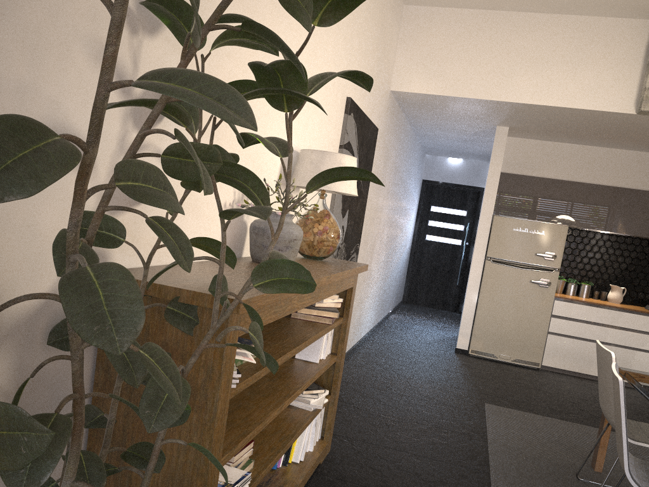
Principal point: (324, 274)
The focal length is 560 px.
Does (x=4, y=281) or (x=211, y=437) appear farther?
(x=211, y=437)

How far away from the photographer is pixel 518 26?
5.24m

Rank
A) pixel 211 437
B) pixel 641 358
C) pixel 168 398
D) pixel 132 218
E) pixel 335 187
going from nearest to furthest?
pixel 168 398
pixel 211 437
pixel 132 218
pixel 335 187
pixel 641 358

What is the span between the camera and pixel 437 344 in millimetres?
7138

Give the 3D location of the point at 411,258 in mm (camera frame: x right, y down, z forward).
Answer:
(1601, -294, 10310)

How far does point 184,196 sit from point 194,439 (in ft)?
2.32

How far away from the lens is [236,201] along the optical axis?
2490 millimetres

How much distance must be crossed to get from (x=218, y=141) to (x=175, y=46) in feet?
1.50

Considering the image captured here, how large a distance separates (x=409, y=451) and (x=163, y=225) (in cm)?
299

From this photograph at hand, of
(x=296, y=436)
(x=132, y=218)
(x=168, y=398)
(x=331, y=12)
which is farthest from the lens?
(x=296, y=436)

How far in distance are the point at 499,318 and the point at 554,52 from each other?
2930 mm

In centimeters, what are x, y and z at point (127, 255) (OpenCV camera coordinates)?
(-62, -6, 176)

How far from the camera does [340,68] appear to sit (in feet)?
12.2

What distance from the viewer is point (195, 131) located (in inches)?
68.3

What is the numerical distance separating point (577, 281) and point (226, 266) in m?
5.84

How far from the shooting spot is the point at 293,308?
2.14 metres

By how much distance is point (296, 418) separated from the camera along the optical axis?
289 cm

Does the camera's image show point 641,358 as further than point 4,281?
Yes

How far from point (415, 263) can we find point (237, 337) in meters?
8.94

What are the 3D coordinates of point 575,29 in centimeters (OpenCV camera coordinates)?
(229, -224, 513)

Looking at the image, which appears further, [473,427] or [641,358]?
[641,358]

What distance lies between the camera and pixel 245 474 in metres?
2.05

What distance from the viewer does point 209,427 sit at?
5.24 feet
